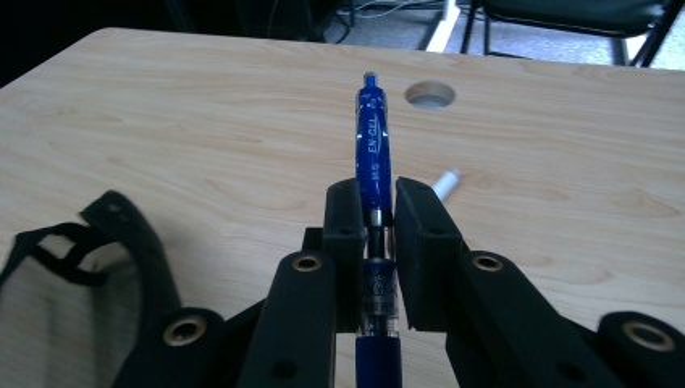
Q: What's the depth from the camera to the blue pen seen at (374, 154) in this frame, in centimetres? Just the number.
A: 10.5
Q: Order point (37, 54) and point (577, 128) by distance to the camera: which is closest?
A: point (577, 128)
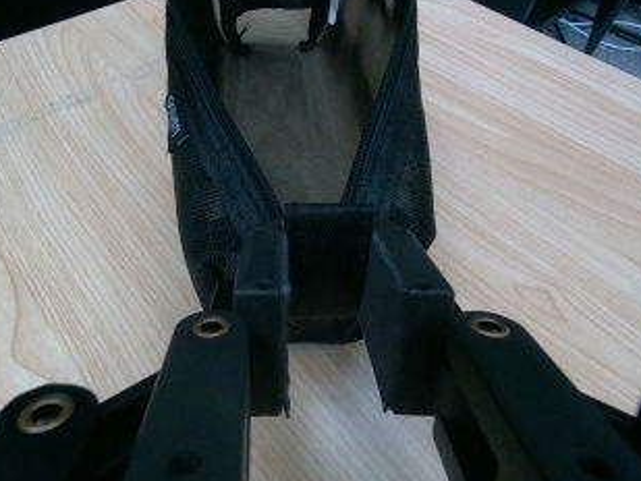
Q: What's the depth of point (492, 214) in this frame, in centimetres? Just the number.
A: 21.2
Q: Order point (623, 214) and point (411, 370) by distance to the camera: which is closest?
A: point (411, 370)
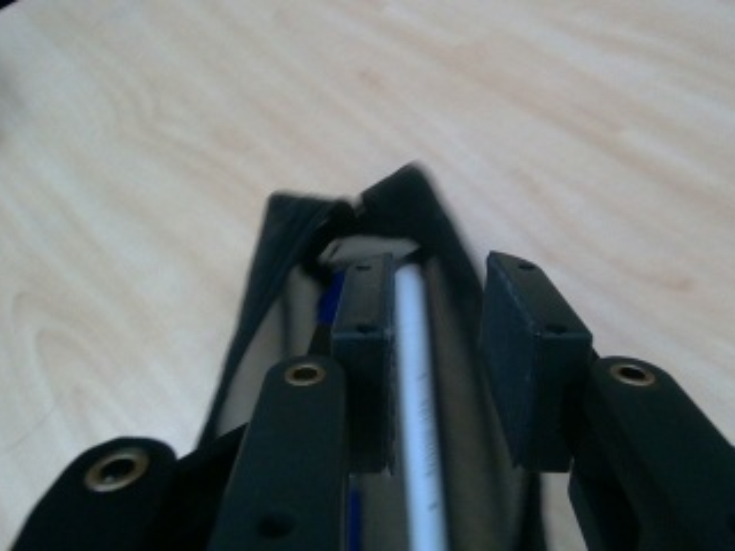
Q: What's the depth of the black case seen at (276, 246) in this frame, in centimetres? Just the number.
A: 17.1
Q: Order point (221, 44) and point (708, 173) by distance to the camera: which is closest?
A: point (708, 173)
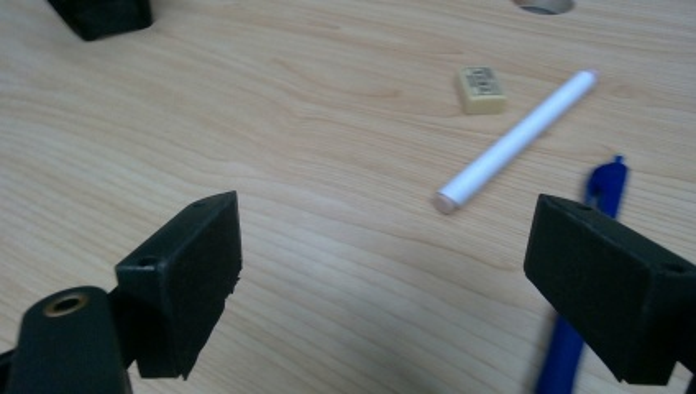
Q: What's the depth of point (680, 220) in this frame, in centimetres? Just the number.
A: 16.8
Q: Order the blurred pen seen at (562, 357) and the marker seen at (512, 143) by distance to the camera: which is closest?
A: blurred pen
